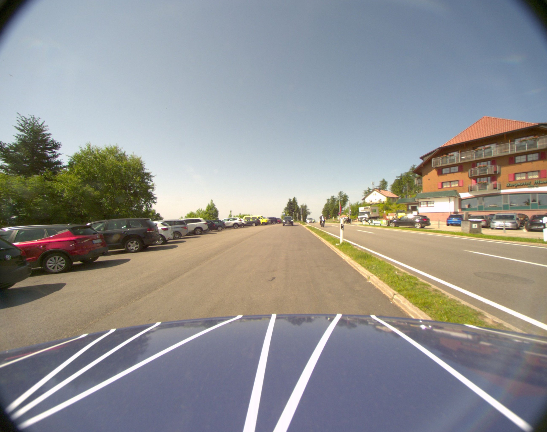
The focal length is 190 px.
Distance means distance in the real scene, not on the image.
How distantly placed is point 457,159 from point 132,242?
169ft

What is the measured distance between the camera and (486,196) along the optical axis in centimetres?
3491

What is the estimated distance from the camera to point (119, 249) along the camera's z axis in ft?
30.1

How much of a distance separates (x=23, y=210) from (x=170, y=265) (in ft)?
39.6

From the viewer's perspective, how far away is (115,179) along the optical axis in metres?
19.3

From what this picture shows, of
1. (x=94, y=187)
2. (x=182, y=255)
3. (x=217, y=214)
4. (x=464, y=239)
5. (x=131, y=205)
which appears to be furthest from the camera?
(x=217, y=214)

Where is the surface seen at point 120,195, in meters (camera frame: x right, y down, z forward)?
(-13.31, -1.75, 16.76)

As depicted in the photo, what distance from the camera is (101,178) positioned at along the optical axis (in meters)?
16.3

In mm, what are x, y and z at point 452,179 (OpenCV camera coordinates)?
(35776, -7295, 38433)

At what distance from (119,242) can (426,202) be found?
5123 centimetres

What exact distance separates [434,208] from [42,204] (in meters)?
54.6

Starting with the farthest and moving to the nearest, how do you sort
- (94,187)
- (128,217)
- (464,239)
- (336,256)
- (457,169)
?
1. (457,169)
2. (128,217)
3. (94,187)
4. (464,239)
5. (336,256)

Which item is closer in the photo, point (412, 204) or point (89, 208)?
point (89, 208)

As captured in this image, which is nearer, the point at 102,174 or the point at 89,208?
the point at 89,208

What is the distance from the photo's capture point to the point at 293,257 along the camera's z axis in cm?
776

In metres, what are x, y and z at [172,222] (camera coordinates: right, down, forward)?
(-7.81, 0.50, 14.83)

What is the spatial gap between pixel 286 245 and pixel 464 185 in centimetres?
4526

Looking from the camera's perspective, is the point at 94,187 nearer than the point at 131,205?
Yes

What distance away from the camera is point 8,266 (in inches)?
163

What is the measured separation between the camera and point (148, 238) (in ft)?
31.3

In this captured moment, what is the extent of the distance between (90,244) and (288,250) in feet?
24.9

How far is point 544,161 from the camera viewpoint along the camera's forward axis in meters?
30.0

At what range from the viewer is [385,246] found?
9.42 m
